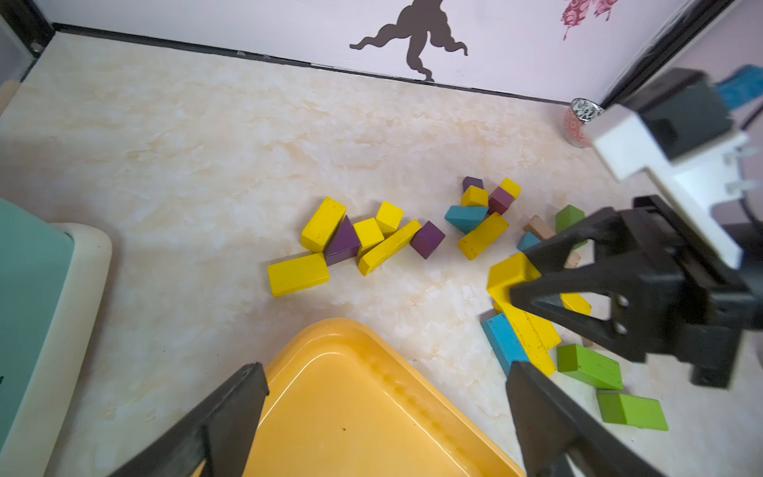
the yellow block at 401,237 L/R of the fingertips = Right.
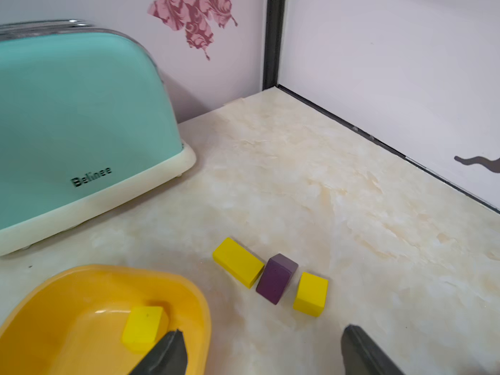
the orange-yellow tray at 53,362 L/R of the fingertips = Left.
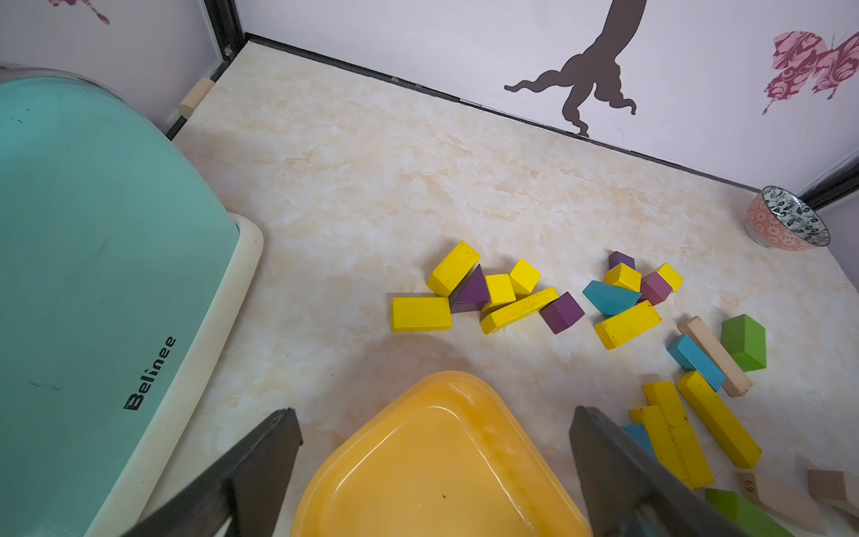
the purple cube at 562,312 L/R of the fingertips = Right.
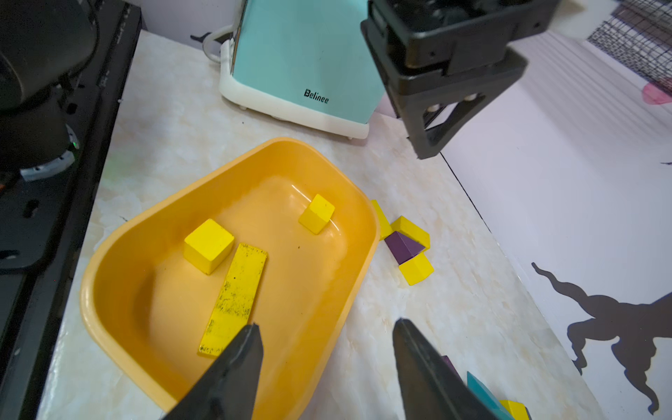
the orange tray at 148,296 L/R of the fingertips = Left.
